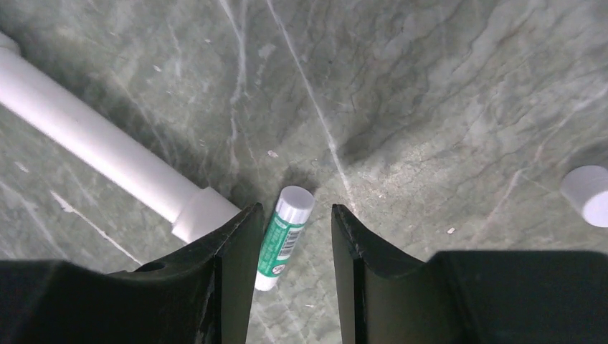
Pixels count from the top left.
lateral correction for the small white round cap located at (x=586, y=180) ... right
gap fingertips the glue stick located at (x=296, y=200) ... 2.1 centimetres
